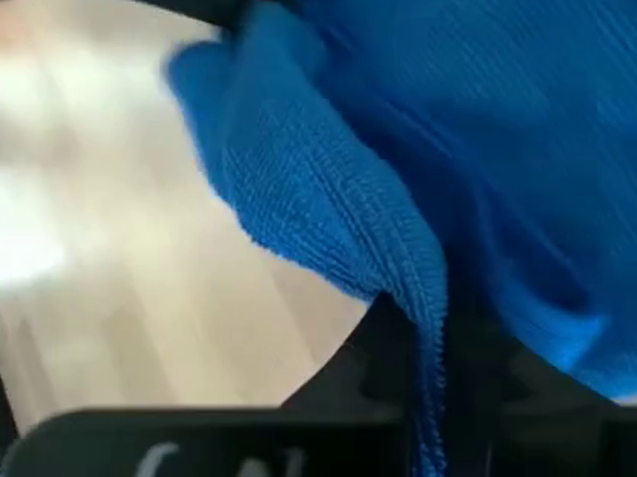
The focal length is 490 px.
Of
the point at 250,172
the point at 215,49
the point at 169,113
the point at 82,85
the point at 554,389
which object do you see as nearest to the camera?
the point at 554,389

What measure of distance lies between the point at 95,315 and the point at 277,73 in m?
0.22

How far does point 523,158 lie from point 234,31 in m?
0.09

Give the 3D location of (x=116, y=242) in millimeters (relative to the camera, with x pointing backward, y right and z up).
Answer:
(-260, -99, -2)

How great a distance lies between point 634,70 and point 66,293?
0.32 m

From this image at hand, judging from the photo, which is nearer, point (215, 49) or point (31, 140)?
point (215, 49)

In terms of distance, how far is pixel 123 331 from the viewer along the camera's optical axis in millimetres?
267

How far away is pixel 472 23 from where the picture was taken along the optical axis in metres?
0.11

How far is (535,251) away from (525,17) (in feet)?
0.17

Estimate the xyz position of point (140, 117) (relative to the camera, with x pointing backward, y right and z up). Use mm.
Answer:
(-226, -77, 53)

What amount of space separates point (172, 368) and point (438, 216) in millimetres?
172

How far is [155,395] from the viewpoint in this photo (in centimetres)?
25.2

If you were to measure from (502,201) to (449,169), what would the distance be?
14 millimetres

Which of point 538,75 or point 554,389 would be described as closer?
point 554,389

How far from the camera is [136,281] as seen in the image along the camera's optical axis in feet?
0.82

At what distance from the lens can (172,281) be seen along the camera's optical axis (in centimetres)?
22.6

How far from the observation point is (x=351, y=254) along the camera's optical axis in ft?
0.33

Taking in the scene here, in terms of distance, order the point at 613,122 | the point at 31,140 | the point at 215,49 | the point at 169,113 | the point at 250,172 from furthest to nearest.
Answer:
the point at 31,140 > the point at 169,113 > the point at 215,49 > the point at 250,172 > the point at 613,122

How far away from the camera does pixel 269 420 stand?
0.04m

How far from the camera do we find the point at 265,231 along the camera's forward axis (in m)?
0.12

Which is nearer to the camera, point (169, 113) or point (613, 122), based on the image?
point (613, 122)

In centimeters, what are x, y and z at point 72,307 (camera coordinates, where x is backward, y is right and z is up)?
(-31.2, -14.4, -4.1)

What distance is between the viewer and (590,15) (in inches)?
3.77
